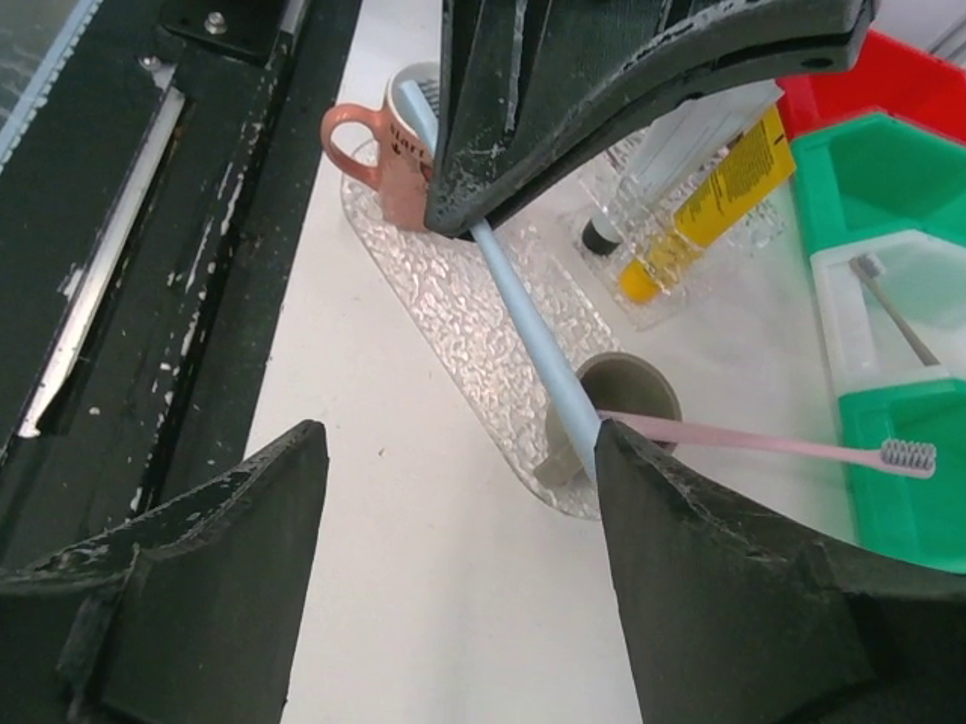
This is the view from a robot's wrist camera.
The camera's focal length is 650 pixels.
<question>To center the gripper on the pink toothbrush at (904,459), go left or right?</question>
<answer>It's right for the pink toothbrush at (904,459).</answer>
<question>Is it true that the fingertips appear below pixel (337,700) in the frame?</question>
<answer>No.</answer>
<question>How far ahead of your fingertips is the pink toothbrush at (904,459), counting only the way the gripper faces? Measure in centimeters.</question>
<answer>6.3 centimeters along the approach axis.</answer>
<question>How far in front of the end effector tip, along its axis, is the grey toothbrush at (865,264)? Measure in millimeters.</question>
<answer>272 millimeters along the approach axis.</answer>
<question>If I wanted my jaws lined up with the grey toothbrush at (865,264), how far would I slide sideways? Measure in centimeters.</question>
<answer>Estimate: 29.3 centimeters to the right.</answer>
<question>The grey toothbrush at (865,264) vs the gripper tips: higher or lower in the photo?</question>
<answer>The grey toothbrush at (865,264) is higher in the photo.</answer>
